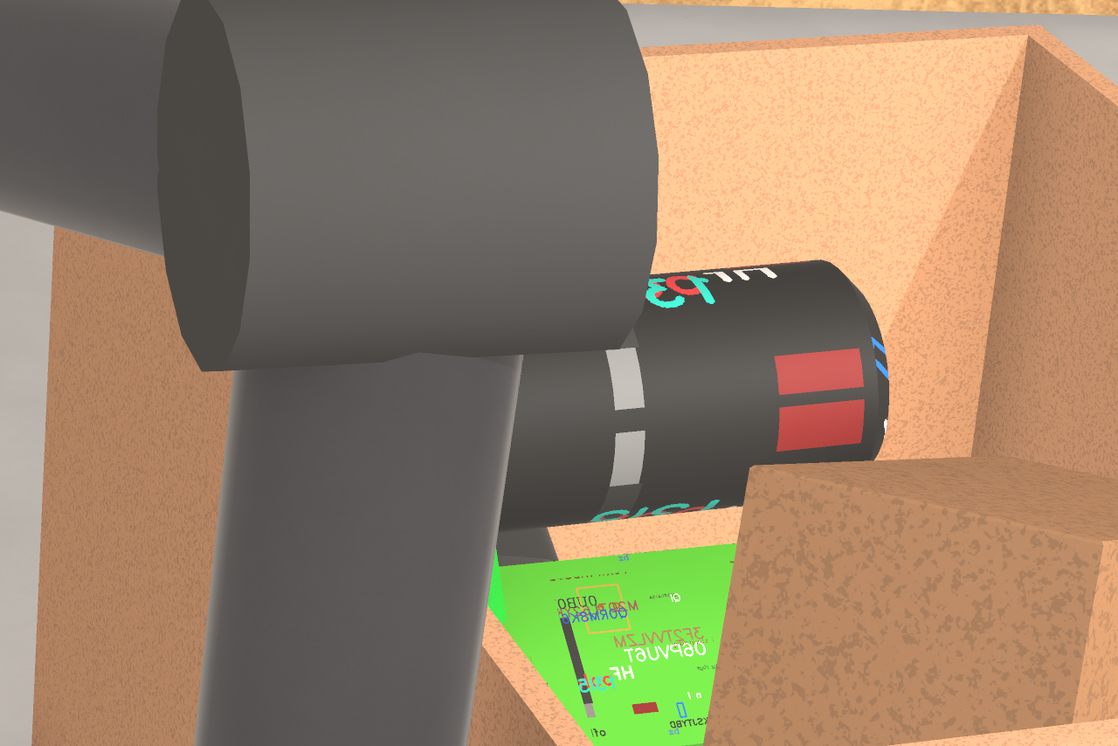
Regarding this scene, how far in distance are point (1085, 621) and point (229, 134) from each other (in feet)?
1.064

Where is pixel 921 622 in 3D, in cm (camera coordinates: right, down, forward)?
(8.6, 5.9, 109.9)

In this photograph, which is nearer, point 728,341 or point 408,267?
point 408,267

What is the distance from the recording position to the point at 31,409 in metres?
1.587

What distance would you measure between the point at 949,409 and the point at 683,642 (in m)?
0.187

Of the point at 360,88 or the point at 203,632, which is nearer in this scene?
the point at 360,88

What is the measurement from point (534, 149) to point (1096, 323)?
1.740 ft

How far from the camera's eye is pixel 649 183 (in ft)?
2.760

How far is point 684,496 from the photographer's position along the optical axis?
1222 millimetres

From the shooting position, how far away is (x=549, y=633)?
1.246 meters

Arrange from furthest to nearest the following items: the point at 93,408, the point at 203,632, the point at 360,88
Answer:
the point at 93,408 > the point at 203,632 > the point at 360,88

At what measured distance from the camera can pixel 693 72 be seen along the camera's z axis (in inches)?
52.30

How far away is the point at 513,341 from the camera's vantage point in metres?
0.855

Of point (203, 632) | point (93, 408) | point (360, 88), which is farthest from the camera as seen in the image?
point (93, 408)

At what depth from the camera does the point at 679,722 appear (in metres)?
1.243

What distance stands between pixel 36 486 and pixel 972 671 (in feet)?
1.701

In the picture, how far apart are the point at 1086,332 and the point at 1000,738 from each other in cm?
39.2

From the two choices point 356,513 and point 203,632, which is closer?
point 356,513

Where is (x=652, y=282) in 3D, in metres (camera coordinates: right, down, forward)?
(0.025, -0.024, 1.226)

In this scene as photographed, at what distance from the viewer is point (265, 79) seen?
32.38 inches

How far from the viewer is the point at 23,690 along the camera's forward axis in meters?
1.406

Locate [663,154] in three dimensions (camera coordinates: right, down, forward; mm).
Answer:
(30, -63, 1336)

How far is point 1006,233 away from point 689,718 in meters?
0.220
